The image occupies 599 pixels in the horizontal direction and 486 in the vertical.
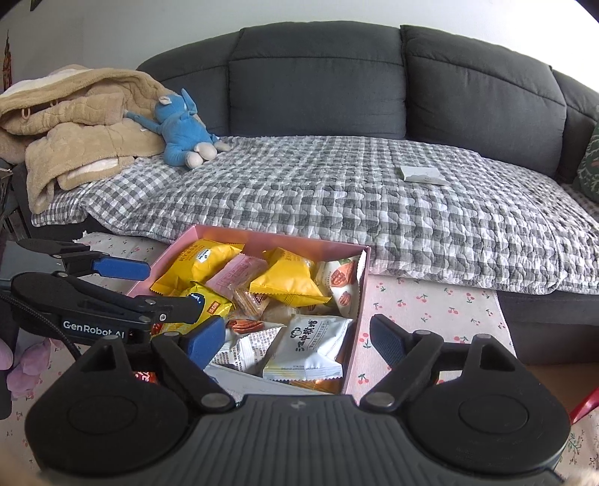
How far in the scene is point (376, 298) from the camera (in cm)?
32.5

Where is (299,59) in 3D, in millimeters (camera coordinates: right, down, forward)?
(8, -607, 714)

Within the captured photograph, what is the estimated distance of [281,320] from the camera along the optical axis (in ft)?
0.888

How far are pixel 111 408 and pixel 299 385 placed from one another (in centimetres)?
17.8

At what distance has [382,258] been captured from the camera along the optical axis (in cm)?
34.6

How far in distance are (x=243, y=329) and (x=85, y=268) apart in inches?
5.63

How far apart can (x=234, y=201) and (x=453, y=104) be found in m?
0.677

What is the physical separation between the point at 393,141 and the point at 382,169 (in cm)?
25.9

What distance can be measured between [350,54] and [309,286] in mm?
786

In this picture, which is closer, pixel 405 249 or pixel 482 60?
pixel 405 249

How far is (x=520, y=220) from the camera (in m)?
0.327

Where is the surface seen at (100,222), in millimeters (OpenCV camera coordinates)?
(-416, -67, 481)

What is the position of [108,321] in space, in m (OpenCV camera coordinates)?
(-0.099, 0.035, 0.118)

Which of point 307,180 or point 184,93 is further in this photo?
point 184,93

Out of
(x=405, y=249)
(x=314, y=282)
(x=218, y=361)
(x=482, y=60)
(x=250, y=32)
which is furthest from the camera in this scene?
(x=250, y=32)

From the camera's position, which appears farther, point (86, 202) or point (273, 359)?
point (86, 202)

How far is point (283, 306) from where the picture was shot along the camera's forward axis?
28.4 cm

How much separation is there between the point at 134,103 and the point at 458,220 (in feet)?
3.546

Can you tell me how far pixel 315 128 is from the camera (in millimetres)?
755

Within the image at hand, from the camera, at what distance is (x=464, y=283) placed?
317 mm

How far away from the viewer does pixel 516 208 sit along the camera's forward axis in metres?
0.354

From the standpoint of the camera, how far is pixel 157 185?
600 millimetres

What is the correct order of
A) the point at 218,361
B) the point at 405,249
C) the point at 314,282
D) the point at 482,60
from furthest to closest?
the point at 482,60, the point at 405,249, the point at 314,282, the point at 218,361
